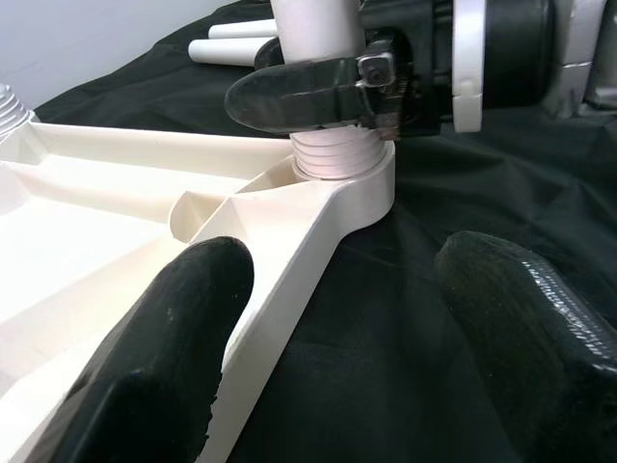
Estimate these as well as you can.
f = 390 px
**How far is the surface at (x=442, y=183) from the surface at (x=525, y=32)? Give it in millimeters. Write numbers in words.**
one hundred seventeen millimetres

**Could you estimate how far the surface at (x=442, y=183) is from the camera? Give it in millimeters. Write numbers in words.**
two hundred thirty-four millimetres

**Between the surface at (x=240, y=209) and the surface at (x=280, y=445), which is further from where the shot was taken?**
the surface at (x=240, y=209)

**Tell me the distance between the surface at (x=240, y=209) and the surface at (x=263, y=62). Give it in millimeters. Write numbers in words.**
seventy-four millimetres

